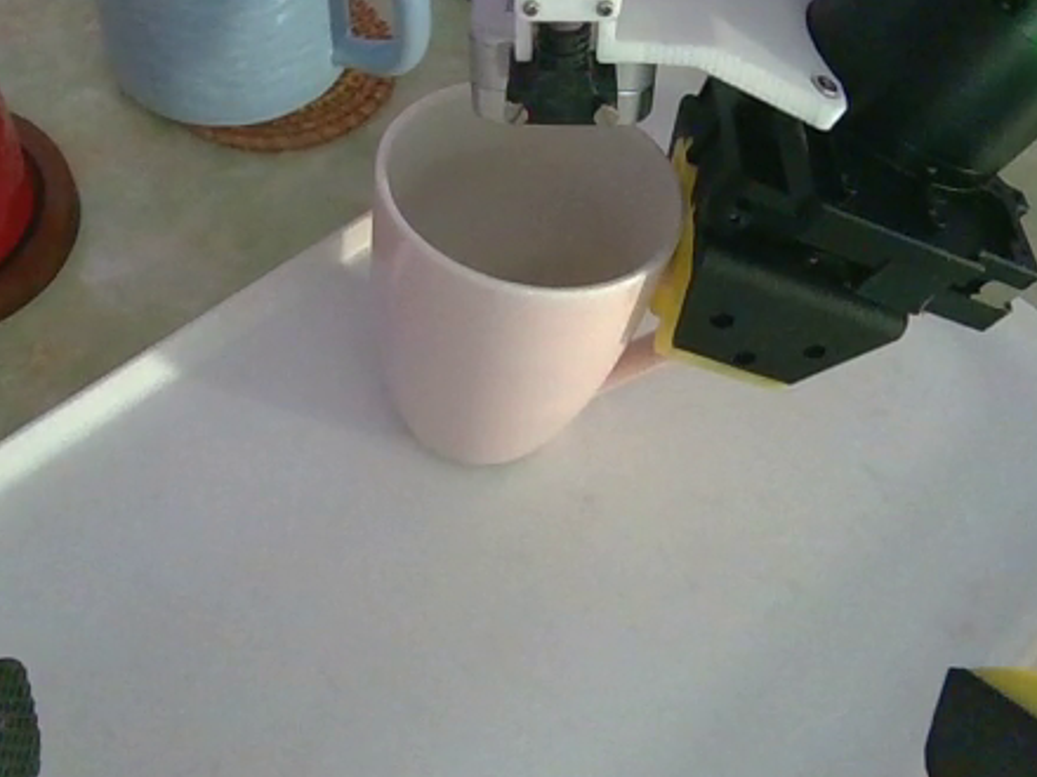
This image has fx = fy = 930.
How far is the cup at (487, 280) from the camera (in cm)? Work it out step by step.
Physical span: about 7.0 cm
Endpoints: (373, 252), (639, 318)
Span in pixels = sqrt((639 - 373)^2 + (318 - 252)^2) = 274 px
Distance = focal length * physical span / span in pixels = 930 * 7.0 / 274 = 23.8 cm
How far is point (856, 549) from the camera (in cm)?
30.8
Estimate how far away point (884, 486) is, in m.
0.321
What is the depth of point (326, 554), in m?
0.291
